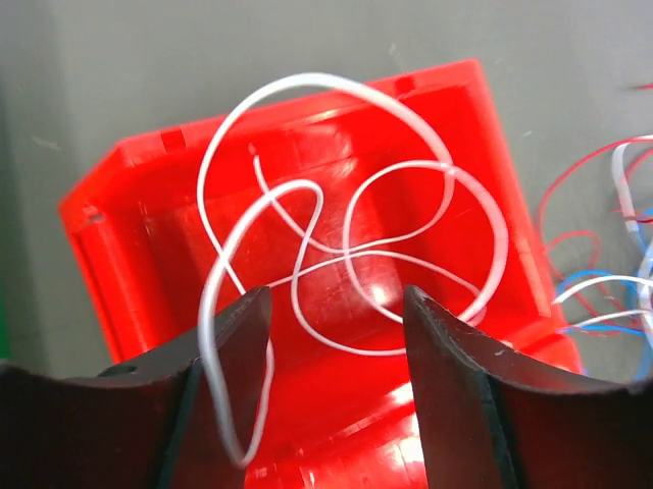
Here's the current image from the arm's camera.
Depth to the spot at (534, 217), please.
256 millimetres
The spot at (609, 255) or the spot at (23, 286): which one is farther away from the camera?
the spot at (609, 255)
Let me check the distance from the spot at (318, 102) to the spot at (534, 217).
178 millimetres
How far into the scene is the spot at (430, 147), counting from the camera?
185 millimetres
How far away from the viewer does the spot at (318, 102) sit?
146 millimetres
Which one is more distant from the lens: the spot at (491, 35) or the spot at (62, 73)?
the spot at (491, 35)
